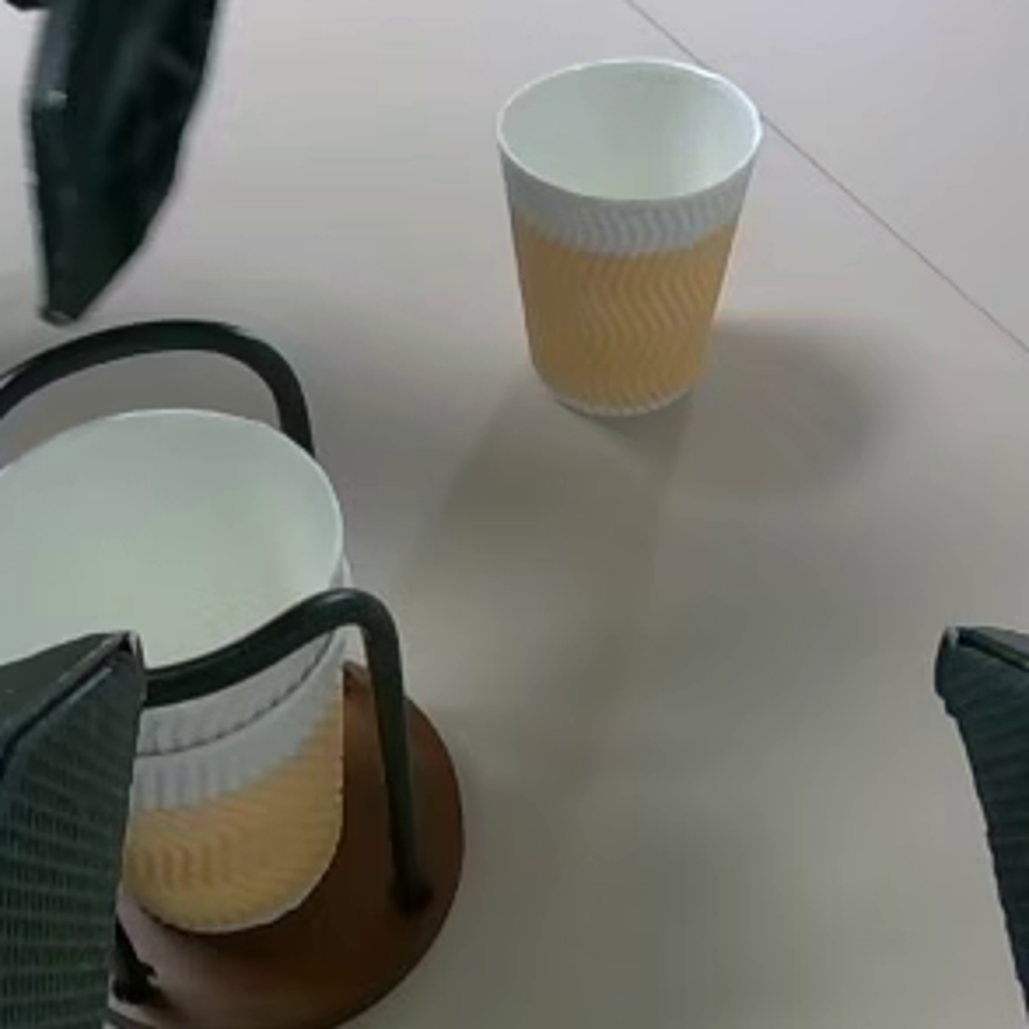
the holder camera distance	303 millimeters
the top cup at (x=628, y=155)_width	61 millimeters
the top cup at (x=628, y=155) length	103 millimeters
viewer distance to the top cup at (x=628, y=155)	424 millimeters
